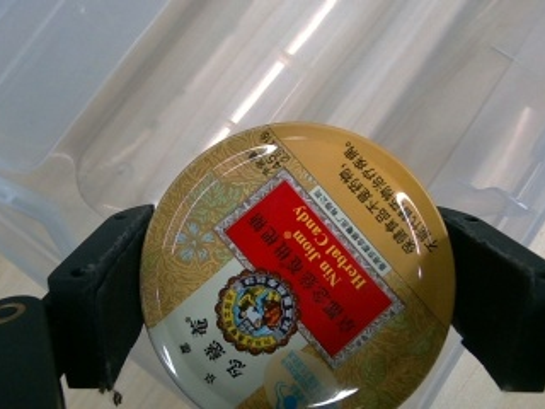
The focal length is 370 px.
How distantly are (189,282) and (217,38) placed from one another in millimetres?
186

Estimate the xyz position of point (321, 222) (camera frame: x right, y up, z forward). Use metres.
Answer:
(0.010, -0.004, 0.077)

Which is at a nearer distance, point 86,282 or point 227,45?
point 86,282

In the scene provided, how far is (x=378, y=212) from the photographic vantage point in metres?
0.08

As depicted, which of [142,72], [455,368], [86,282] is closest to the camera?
[86,282]

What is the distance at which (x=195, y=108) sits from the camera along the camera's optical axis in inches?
8.49

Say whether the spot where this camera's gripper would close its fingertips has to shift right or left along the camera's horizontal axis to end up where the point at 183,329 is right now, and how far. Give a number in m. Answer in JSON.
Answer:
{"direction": "left", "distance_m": 0.023}

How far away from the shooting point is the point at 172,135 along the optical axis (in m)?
0.21

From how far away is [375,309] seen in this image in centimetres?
7.7

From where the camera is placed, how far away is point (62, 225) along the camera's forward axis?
0.677ft

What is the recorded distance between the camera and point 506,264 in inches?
2.84

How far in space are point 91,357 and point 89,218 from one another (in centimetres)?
16.0

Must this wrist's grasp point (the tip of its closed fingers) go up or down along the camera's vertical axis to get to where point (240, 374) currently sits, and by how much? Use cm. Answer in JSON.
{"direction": "down", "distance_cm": 2.7}

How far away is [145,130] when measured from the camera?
0.701 feet

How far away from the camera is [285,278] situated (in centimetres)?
7.7

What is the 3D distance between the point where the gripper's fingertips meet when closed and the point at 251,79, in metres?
0.13

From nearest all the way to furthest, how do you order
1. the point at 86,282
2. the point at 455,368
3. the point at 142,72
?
the point at 86,282 → the point at 455,368 → the point at 142,72

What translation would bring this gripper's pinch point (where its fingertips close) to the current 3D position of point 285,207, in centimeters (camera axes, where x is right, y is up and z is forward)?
(-0.2, 0.7, -3.6)

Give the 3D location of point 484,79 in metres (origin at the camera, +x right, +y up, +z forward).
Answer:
(0.123, 0.073, 0.219)

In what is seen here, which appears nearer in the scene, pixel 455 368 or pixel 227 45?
pixel 455 368

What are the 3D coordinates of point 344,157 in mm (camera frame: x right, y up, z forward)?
(15, 10, 79)

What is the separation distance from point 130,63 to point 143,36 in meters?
0.02

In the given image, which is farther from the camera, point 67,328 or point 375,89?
point 375,89

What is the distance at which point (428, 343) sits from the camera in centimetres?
7.7

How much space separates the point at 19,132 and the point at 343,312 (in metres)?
0.23

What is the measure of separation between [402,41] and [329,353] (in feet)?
0.67

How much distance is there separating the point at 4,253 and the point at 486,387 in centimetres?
27.4
